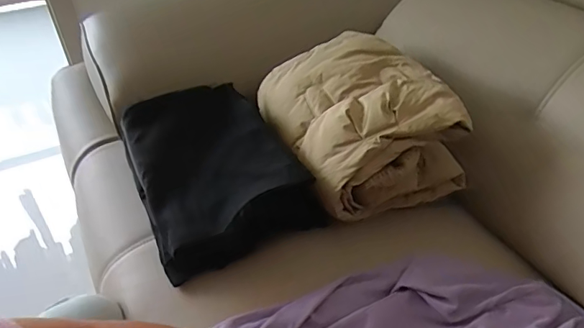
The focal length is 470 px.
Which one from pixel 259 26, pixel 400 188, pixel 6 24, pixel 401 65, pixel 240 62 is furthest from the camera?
pixel 6 24

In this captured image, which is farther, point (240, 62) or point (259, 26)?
point (240, 62)

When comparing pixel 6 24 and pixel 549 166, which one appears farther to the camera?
pixel 6 24

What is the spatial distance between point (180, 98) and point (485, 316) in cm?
49.0

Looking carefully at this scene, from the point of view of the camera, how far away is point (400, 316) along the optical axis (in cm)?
53.4

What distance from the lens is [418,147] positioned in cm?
61.0

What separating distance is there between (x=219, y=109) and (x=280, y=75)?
0.469 feet

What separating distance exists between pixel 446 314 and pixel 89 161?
2.040ft

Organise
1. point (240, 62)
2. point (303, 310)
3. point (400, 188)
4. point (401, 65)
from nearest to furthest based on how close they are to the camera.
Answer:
1. point (303, 310)
2. point (400, 188)
3. point (401, 65)
4. point (240, 62)

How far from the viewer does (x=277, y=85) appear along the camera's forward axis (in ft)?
2.491

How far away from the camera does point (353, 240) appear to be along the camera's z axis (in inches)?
26.09

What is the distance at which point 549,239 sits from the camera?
69.3cm

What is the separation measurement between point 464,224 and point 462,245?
0.108ft

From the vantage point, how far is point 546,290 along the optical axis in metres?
0.573

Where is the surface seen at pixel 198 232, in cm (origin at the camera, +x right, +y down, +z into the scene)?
(-11.0, 8.1, 55.0)

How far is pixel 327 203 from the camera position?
61.0 centimetres

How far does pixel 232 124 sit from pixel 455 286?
14.48 inches

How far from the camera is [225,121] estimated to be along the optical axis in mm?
675

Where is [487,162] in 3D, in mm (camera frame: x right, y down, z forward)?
(282, -3, 675)

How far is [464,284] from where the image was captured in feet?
1.849

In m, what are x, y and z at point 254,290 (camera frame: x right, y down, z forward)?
(-0.048, 0.165, 0.610)

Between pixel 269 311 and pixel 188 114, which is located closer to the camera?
pixel 269 311

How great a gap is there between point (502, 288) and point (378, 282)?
0.496 feet
